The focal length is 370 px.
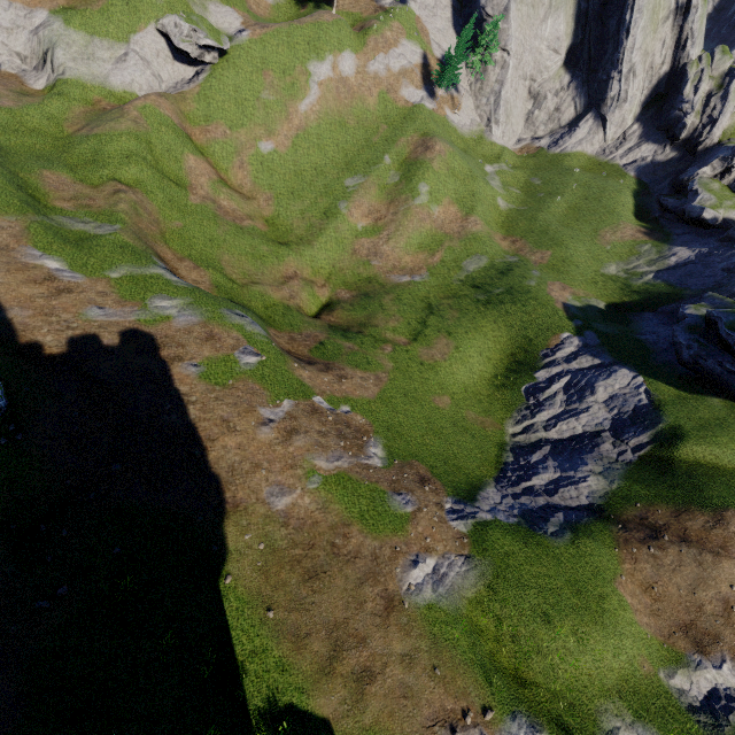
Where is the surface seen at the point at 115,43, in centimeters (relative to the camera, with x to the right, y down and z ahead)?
(-2752, -3542, 4012)

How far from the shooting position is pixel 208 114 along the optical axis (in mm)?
43094

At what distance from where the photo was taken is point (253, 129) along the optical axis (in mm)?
45031

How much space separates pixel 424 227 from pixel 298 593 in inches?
1690

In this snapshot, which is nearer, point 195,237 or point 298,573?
point 298,573

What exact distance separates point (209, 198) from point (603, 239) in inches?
1958

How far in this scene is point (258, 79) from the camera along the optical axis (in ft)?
150

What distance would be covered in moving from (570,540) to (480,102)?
216 ft

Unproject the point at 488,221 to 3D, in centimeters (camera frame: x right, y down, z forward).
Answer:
(1664, -2011, 5047)

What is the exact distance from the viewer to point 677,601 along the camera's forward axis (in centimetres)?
2006

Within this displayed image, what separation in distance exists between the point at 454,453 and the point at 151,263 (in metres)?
26.8

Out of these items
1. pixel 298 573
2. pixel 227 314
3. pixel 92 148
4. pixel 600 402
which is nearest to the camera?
pixel 298 573

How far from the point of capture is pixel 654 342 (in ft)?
114

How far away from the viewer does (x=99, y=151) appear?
34.0 m

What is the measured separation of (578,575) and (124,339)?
28.8 metres

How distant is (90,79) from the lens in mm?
38750

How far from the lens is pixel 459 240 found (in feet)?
155

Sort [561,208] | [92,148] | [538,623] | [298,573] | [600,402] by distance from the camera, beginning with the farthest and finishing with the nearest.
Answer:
[561,208]
[92,148]
[600,402]
[538,623]
[298,573]

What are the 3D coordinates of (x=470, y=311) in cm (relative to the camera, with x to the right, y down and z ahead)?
(1127, -611, 4031)

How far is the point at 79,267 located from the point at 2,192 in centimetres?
910

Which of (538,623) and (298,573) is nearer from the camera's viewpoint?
(298,573)

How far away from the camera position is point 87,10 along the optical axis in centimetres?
3944

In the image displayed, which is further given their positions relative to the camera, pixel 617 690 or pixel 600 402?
pixel 600 402
